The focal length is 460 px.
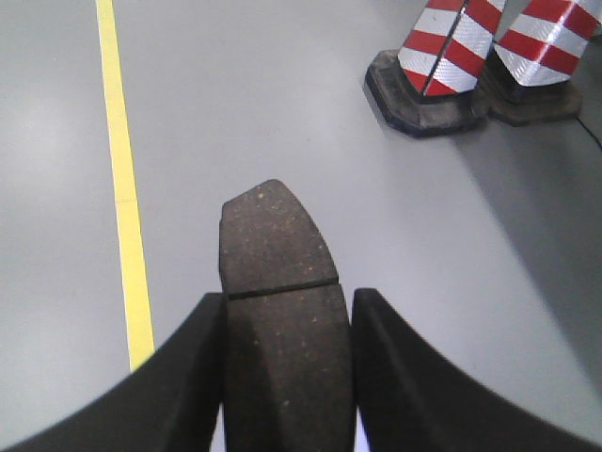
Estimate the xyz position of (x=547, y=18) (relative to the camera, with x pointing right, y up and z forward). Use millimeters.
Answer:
(785, 576, 1432)

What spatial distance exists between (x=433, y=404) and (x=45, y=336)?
3.700ft

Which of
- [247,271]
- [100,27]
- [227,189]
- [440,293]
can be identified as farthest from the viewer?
[100,27]

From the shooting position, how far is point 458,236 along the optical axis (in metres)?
1.300

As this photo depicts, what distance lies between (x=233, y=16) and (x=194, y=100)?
0.454 metres

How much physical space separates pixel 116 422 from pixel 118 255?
3.758 feet

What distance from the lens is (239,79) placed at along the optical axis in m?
1.543

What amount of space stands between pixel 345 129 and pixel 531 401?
884 mm

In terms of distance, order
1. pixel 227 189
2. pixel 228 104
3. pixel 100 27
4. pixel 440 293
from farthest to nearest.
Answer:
pixel 100 27 → pixel 228 104 → pixel 227 189 → pixel 440 293

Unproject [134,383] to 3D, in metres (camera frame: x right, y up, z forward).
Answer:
(-0.029, -0.032, 0.085)

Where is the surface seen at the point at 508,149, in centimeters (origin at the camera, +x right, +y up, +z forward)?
(70.0, 18.5, 151.1)

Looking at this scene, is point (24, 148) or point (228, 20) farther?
point (228, 20)

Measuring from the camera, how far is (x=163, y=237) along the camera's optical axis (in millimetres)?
1189

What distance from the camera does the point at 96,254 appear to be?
1.140 metres

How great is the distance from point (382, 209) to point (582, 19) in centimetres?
85.7

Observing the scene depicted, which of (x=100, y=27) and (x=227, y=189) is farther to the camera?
(x=100, y=27)

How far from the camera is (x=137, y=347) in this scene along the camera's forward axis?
3.394 feet

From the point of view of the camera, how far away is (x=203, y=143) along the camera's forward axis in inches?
54.23

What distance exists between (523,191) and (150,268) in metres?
1.103

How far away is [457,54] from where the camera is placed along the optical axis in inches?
53.38

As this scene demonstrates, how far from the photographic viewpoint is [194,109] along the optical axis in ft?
4.746

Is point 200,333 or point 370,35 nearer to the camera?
point 200,333

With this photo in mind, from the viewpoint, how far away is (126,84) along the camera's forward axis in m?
1.474
